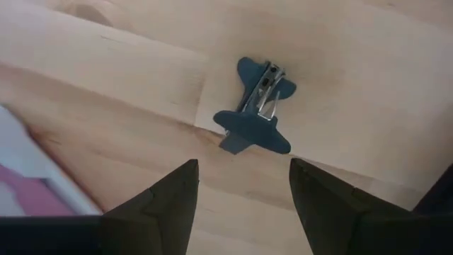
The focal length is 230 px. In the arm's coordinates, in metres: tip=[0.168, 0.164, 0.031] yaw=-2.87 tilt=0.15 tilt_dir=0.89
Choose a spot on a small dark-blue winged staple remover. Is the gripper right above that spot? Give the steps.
Small dark-blue winged staple remover: at (253, 112)
Spot straight below the gripper: (249, 131)
Error right in the picture: about 0.001 m
Error up in the picture: about 0.011 m
Picture right, in the arm's axes = (cos(yaw), sin(yaw)) = (cos(-2.87), sin(-2.87)) = (-0.963, -0.268)
Picture up, in the arm's axes = (-sin(yaw), cos(yaw)) = (0.268, -0.963)
Move = error right * picture right + error up * picture up = 0.001 * (-0.963, -0.268) + 0.011 * (0.268, -0.963) = (0.002, -0.011) m
Goal = tip + move = (0.168, 0.164) + (0.002, -0.011) = (0.170, 0.153) m
Length of the move = sqrt(0.002^2 + (-0.011)^2) = 0.011 m
Lined up (within 0.02 m)? 0.011 < 0.02, so yes
